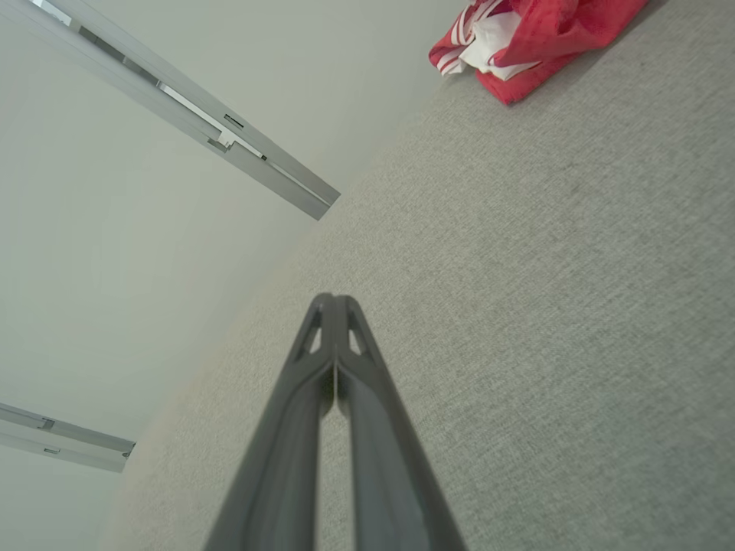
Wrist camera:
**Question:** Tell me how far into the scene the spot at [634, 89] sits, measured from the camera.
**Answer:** 20.3 centimetres

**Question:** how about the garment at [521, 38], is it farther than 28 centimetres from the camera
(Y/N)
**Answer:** N

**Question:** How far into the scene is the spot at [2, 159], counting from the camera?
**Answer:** 58.2 centimetres

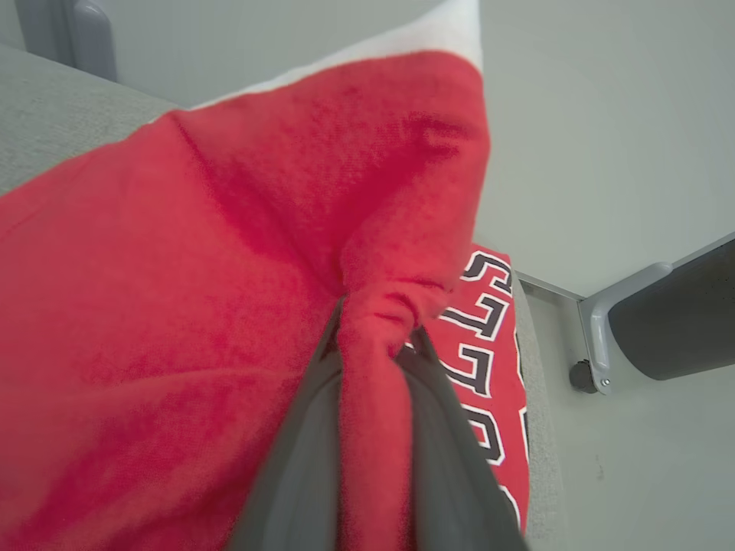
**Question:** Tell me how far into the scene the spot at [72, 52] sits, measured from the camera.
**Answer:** 46.1 centimetres

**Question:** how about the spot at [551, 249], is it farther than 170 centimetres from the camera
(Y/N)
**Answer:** N

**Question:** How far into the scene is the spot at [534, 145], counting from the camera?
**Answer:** 55.5 centimetres

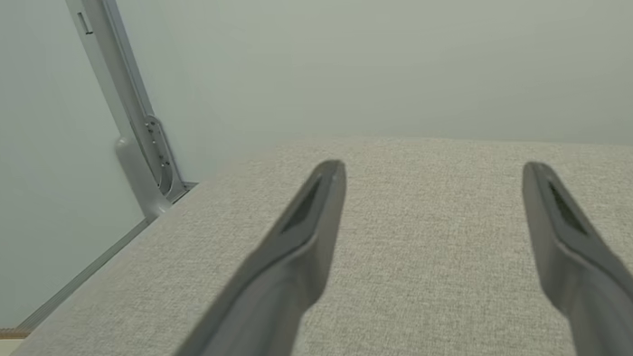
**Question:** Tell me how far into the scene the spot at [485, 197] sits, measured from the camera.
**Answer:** 33.2 centimetres

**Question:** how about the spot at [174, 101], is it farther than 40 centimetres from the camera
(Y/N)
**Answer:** Y

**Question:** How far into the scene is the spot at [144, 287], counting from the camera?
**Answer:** 34.4 centimetres

